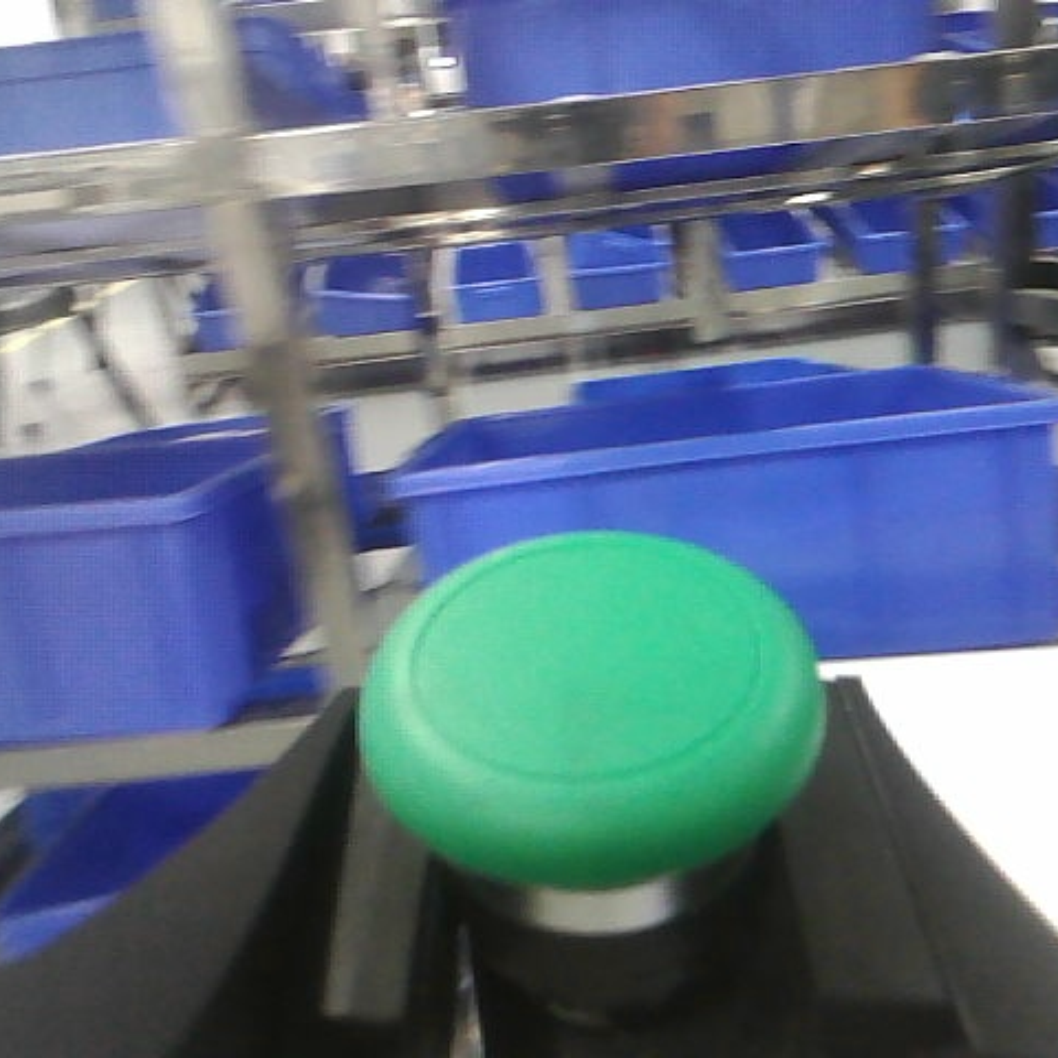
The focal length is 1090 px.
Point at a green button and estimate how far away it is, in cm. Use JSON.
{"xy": [591, 715], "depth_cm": 8.1}
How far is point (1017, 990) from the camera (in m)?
0.069
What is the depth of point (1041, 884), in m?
0.486
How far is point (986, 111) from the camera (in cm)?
65.7
